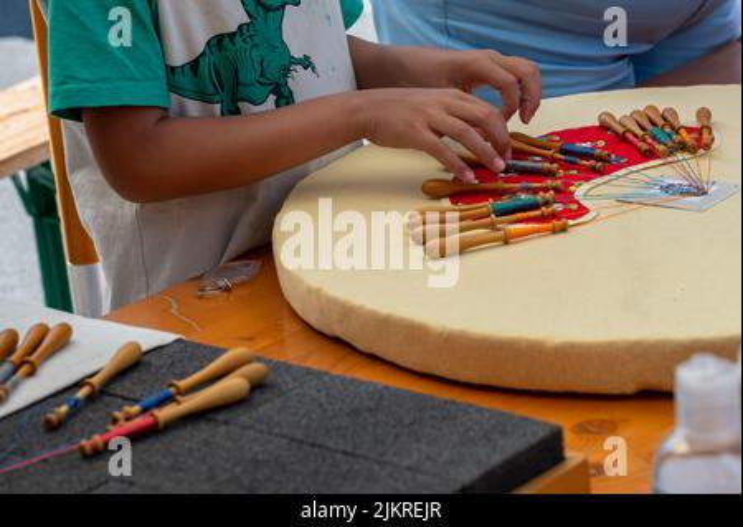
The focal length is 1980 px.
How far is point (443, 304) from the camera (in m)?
1.14
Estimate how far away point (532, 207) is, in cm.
124.8
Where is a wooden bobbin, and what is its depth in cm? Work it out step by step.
Location: (172, 413)
Edge pixels: (78, 450), (256, 374)
Apparent size = √((256 - 78)² + (450 - 374)²) = 194 px
Physical size ≈ 10.0 cm
Distance from the camera = focal length × physical size / apparent size = 1980 × 10.0 / 194 = 102.1 cm
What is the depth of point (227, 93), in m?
1.41
